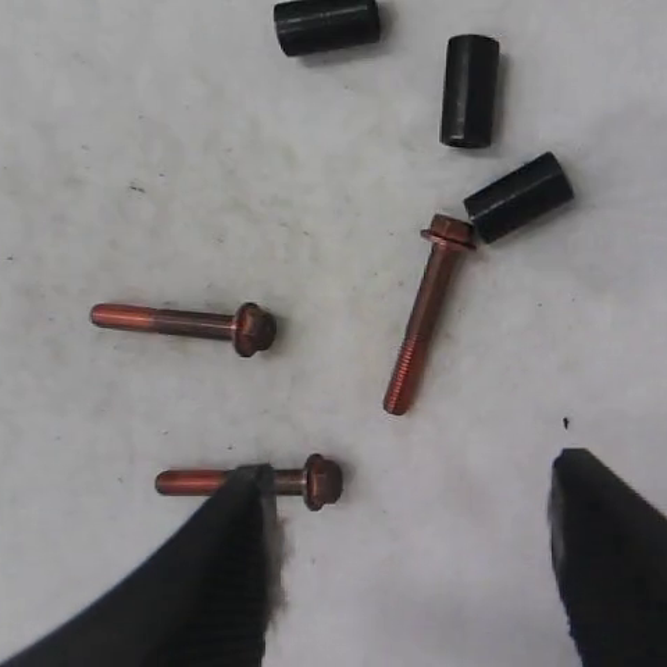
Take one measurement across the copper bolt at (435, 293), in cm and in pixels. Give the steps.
True span ~ 7.2 cm
Edges: (409, 409), (452, 218)
Span in pixels = sqrt((452 - 409)**2 + (409 - 218)**2) = 196 px
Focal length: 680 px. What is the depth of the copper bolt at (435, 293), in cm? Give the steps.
Depth = focal length * true span / span in pixels = 680 * 7.2 / 196 = 25.0 cm
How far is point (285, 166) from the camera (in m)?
0.25
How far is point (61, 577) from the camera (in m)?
0.28
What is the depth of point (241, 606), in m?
0.09
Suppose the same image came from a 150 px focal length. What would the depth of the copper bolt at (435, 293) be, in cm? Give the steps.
Depth = focal length * true span / span in pixels = 150 * 7.2 / 196 = 5.5 cm
